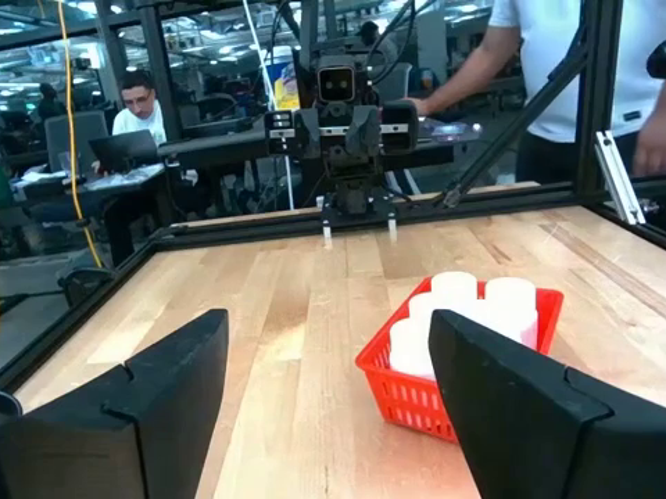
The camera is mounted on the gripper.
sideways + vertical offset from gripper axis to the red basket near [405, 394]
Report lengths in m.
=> right: 0.067 / down: 0.139
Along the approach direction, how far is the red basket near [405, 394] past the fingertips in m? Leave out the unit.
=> 0.157
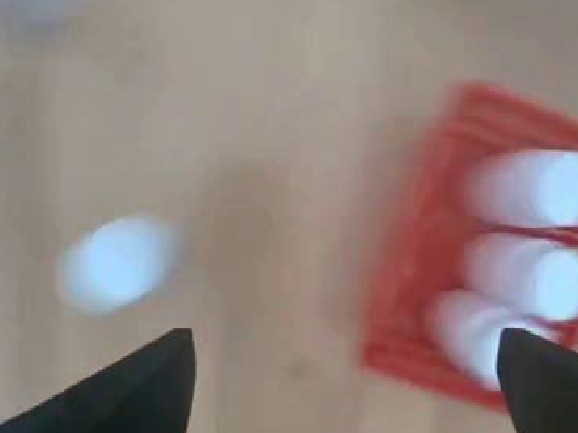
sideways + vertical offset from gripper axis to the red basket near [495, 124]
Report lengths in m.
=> right: 0.111 / up: 0.034
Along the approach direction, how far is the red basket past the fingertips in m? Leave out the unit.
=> 0.216
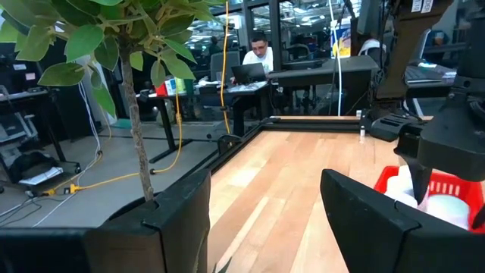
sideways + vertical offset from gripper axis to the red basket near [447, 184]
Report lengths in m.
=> right: 0.285 / down: 0.129
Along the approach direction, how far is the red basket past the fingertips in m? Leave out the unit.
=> 0.215
